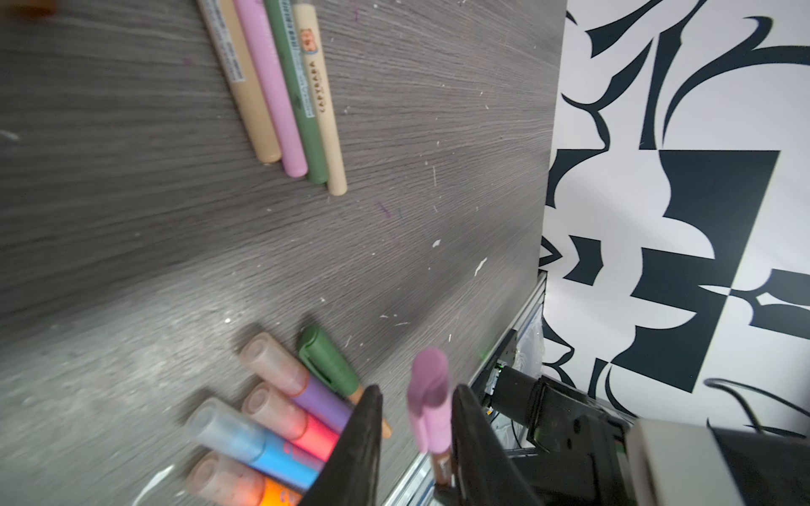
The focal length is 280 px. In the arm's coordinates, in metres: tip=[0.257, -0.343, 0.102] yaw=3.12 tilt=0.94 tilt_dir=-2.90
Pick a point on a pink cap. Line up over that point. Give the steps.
Pink cap: at (428, 388)
Spot straight below the gripper: (413, 405)
Offset right in the image ≈ 0.004 m
Offset up in the image ≈ 0.005 m
Image right, in the arm's axes = (cos(yaw), sin(yaw)) = (cos(3.12), sin(3.12)) = (-1.000, 0.022)
Image up, in the arm's axes = (-sin(yaw), cos(yaw)) = (-0.022, -1.000)
Move = offset right × image right + offset up × image up = 0.004 × (-1.000, 0.022) + 0.005 × (-0.022, -1.000) = (-0.004, -0.005) m
New position = tip + move = (0.257, -0.343) + (-0.004, -0.005) = (0.253, -0.348) m
Length of the move = √((-0.004)² + (-0.005)²) = 0.006 m
Lined up already (within 0.02 m)? 0.006 < 0.02, so yes
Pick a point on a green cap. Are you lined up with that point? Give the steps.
Green cap: at (319, 353)
Spot straight below the gripper: (413, 405)
Offset right in the image ≈ 0.018 m (as if seen from straight overhead; perspective puts the point's pixel left of the landing spot)
Offset up in the image ≈ -0.024 m (as if seen from straight overhead; perspective puts the point's pixel above the landing spot)
Image right, in the arm's axes = (cos(yaw), sin(yaw)) = (cos(3.12), sin(3.12)) = (-1.000, 0.022)
Image up, in the arm's axes = (-sin(yaw), cos(yaw)) = (-0.022, -1.000)
Move = offset right × image right + offset up × image up = 0.018 × (-1.000, 0.022) + (-0.024) × (-0.022, -1.000) = (-0.017, 0.024) m
New position = tip + move = (0.257, -0.343) + (-0.017, 0.024) = (0.240, -0.319) m
Length of the move = √((-0.017)² + 0.024²) = 0.029 m
Lined up (within 0.02 m)? 0.029 ≥ 0.02, so no
